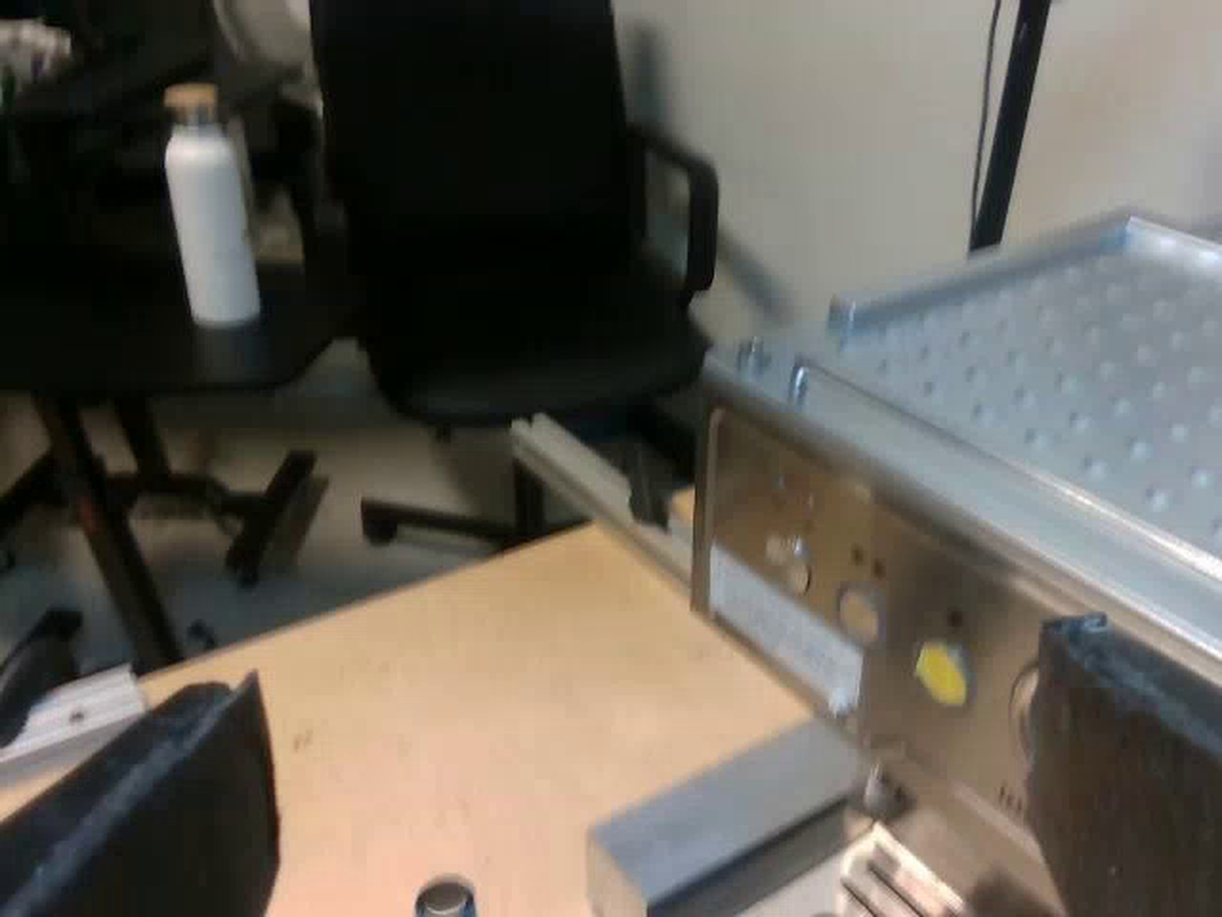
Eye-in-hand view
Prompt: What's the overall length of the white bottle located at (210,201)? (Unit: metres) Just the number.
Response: 0.258

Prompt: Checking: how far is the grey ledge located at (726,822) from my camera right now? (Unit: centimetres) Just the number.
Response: 55.0

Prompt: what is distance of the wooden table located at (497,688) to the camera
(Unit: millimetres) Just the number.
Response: 704

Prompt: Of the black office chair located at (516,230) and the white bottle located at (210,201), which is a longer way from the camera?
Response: black office chair

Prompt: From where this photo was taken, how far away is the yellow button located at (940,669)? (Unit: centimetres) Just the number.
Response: 31.0

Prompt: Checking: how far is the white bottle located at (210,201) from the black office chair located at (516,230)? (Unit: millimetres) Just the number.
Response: 607

